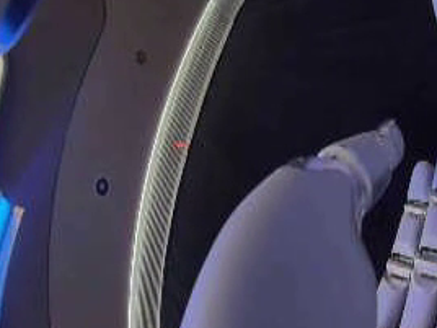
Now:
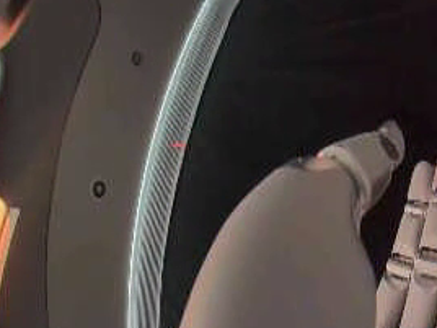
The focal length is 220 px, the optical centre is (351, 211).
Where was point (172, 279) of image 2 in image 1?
[173, 279]
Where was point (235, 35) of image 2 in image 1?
[239, 35]
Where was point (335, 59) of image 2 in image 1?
[338, 63]
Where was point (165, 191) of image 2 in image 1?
[168, 190]
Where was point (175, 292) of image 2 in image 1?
[176, 292]
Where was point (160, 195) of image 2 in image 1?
[163, 193]
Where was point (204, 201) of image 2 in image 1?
[206, 201]
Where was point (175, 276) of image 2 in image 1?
[176, 276]
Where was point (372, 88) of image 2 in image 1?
[375, 93]
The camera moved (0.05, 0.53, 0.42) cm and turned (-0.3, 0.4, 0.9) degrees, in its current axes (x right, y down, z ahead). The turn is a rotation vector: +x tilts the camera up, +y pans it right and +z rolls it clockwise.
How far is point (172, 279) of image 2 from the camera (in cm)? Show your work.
Same point in image 1: (173, 279)
Lens distortion: too large to triangulate
Depth ~ 88.1 cm
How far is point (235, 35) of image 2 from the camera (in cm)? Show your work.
Same point in image 1: (239, 35)
Lens distortion: too large to triangulate
Depth ~ 108.0 cm
